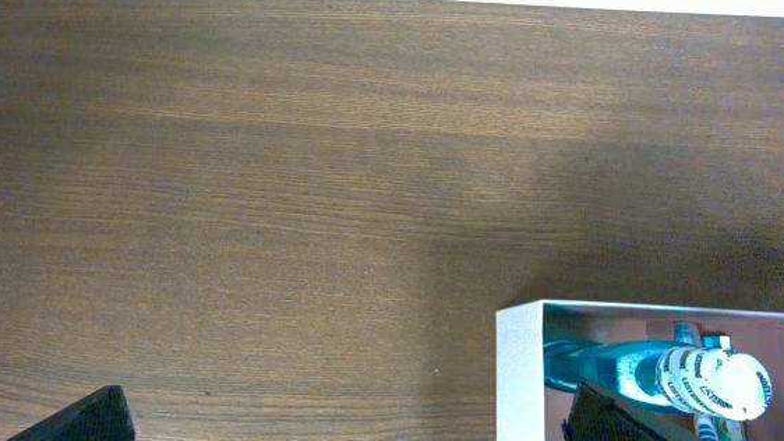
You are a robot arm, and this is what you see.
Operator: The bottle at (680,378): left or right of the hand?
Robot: right
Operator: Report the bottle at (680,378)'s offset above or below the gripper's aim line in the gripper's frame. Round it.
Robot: down: 0.08 m
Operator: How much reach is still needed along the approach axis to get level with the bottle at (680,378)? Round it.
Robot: 0.10 m
